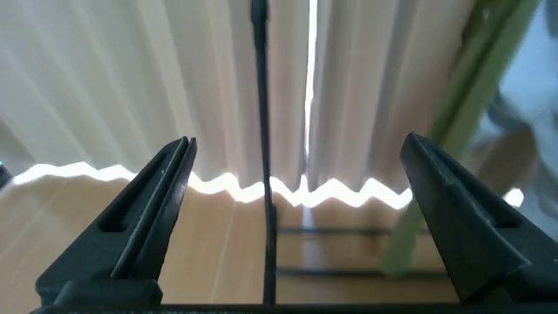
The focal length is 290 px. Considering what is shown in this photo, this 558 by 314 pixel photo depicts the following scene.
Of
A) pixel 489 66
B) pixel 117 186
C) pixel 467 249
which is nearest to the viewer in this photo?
pixel 467 249

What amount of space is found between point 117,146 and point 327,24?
0.97 m

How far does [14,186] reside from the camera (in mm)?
1340

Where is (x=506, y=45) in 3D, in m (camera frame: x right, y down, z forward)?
(0.395, -0.187, 0.484)

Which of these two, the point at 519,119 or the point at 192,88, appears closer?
the point at 519,119

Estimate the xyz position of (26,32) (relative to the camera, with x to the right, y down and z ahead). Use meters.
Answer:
(-0.755, -0.369, 0.856)

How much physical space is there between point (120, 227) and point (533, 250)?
143 millimetres

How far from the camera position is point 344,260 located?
99.5cm

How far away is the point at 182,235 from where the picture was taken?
1.10 m

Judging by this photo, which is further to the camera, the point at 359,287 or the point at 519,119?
the point at 359,287

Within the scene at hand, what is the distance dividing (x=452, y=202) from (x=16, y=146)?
1658mm

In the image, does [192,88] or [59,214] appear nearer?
[192,88]

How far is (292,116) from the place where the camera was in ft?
3.12

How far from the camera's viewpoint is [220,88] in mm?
926

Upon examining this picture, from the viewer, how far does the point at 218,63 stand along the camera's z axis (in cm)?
85.7

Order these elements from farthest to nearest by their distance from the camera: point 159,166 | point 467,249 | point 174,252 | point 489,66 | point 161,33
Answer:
point 174,252, point 161,33, point 489,66, point 159,166, point 467,249

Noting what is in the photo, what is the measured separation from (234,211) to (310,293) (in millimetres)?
441

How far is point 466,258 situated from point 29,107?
1423 mm

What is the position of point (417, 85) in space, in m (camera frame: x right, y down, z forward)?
(0.420, -0.206, 0.843)

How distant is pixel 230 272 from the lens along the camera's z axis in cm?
99.3

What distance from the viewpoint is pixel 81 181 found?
1346 mm

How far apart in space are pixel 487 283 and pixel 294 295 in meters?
0.92

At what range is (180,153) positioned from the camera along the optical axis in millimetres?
147
